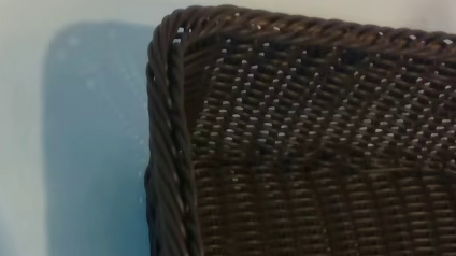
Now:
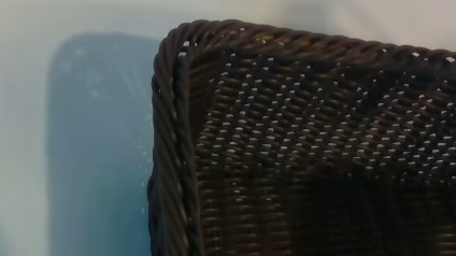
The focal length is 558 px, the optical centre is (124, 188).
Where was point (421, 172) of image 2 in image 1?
[419, 156]
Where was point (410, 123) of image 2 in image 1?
[408, 106]
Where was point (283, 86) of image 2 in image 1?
[279, 72]
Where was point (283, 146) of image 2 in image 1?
[281, 133]
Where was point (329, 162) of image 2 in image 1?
[328, 148]
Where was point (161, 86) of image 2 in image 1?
[156, 74]
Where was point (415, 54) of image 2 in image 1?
[412, 37]
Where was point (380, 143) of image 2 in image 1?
[378, 128]
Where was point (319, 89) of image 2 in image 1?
[316, 74]
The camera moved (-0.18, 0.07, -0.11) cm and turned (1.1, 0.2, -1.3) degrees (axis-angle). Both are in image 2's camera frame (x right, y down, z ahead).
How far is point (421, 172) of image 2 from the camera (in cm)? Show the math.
Same point in image 1: (419, 156)
Lens distortion: small
With the camera's turn undone = (419, 156) rotated by (-1.1, -0.2, 1.3) degrees = (417, 173)
Disparity in x = 417 - 421 = -4 px, too small to triangulate
Depth by eye ~ 27.7 cm
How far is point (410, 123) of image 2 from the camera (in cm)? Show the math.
Same point in image 1: (408, 106)
Lens distortion: small
With the camera's turn undone = (408, 106) rotated by (-1.1, -0.2, 1.3) degrees = (406, 123)
Disparity in x = 406 - 410 = -4 px, too small to triangulate
Depth by eye ~ 24.8 cm
